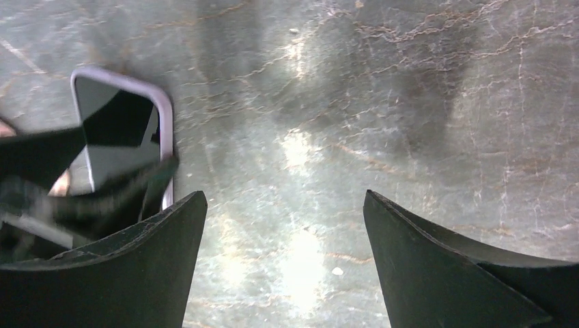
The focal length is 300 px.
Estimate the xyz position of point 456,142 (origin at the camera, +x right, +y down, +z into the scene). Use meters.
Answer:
(0.089, -0.012, 0.156)

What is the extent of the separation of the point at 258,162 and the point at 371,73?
9.4cm

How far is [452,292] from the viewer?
2.77 inches

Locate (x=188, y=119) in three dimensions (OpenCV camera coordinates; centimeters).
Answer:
(-7.1, -3.2, 20.7)

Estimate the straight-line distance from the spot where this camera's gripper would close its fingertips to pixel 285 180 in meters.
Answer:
0.05

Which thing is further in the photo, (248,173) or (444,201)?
(248,173)

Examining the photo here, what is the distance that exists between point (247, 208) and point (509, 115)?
173 mm

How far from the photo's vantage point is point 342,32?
0.15 meters

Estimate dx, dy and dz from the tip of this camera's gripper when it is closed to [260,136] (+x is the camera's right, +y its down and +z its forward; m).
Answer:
(-0.016, -0.036, 0.045)

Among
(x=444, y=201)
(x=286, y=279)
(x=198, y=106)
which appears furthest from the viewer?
(x=286, y=279)

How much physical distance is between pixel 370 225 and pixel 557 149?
0.324 ft

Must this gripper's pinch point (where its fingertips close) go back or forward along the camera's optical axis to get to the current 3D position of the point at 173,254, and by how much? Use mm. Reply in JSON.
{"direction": "back", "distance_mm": 43}

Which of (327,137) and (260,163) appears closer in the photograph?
(327,137)

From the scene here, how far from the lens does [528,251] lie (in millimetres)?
169

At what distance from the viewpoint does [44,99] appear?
0.25m

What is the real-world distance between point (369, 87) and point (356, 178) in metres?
0.06

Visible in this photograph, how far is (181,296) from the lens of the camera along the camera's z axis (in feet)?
0.38

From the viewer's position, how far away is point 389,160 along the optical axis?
172 mm

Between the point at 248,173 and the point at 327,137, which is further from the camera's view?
the point at 248,173

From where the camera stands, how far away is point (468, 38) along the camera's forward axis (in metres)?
0.13

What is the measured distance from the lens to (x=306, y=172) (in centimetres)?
19.5

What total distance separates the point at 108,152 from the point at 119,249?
7.64 inches

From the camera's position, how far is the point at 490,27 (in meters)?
0.13

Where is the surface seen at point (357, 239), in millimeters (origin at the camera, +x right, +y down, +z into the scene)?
(48, 52, 206)

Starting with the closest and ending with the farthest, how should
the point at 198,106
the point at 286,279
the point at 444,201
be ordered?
1. the point at 444,201
2. the point at 198,106
3. the point at 286,279

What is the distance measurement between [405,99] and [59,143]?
0.764 ft

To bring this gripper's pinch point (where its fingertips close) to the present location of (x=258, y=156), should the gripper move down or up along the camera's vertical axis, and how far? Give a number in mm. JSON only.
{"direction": "up", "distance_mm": 23}
